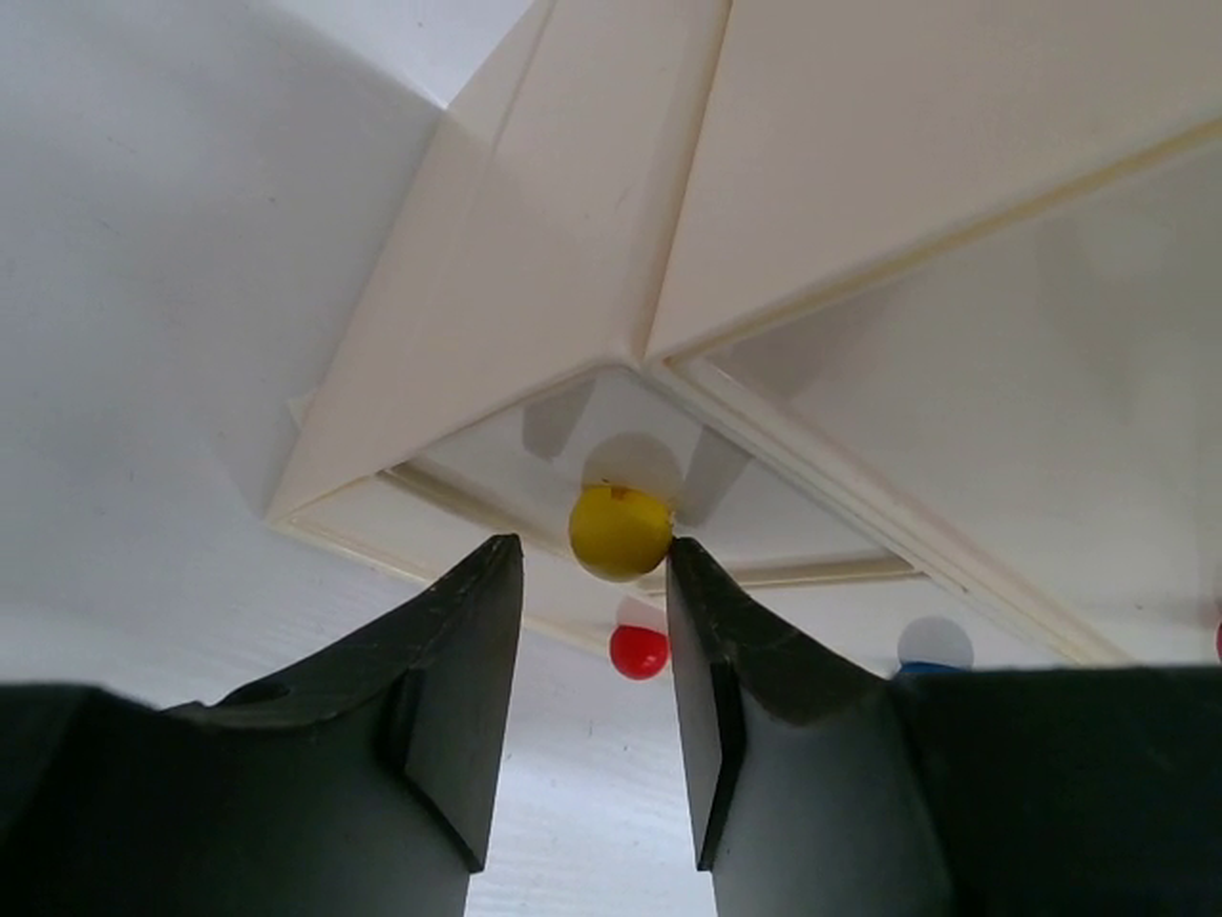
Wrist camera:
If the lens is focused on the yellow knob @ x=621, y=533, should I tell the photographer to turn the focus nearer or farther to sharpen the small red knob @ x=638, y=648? farther
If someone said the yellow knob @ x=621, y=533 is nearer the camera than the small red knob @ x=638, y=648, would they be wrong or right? right
